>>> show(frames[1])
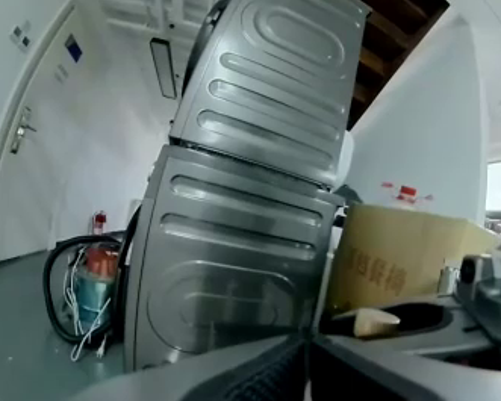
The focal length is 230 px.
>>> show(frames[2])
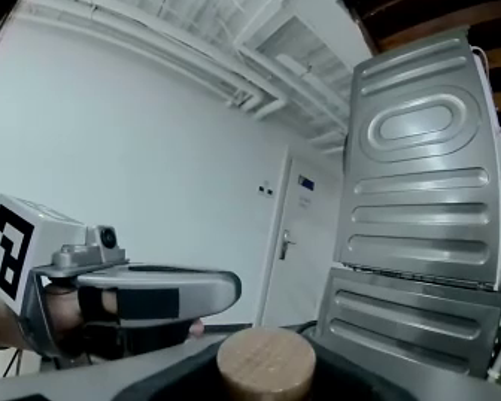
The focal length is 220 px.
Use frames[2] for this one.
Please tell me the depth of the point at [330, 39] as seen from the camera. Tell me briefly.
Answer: The camera is 134.0 cm from the point at [330, 39].
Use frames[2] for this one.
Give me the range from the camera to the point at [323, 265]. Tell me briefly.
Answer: Estimated at 265.5 cm.
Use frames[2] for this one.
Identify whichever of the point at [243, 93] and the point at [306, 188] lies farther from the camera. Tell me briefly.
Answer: The point at [306, 188].
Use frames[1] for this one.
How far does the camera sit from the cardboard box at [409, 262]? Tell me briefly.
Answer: I'd say 54.0 cm.
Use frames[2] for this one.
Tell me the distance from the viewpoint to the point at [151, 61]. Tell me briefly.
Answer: Approximately 178.0 cm.
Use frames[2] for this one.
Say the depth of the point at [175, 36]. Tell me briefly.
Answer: 145.7 cm from the camera.
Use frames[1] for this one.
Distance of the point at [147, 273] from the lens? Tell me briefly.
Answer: Its depth is about 52.6 cm.
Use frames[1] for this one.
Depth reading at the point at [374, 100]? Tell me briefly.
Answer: The depth is 165.7 cm.
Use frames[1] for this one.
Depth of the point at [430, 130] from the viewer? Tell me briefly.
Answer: 113.2 cm, roughly.
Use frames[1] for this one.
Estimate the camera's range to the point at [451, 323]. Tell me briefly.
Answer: Depth: 8.7 cm.
